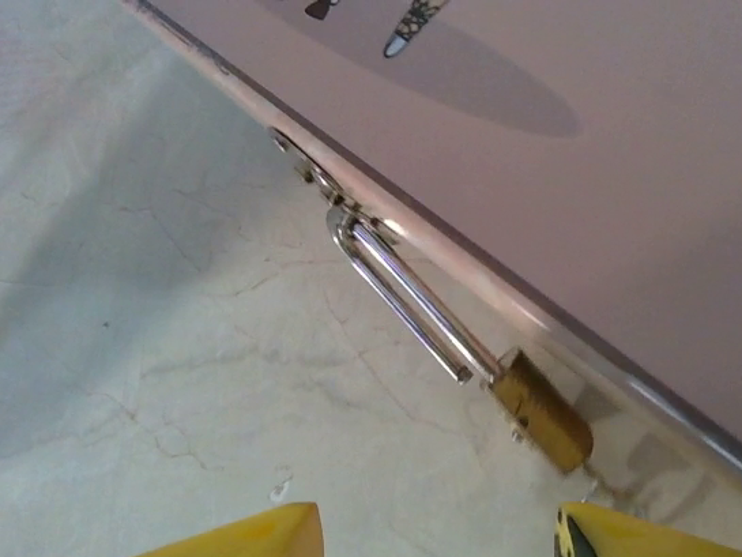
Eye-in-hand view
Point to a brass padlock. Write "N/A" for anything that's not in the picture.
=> (542, 409)
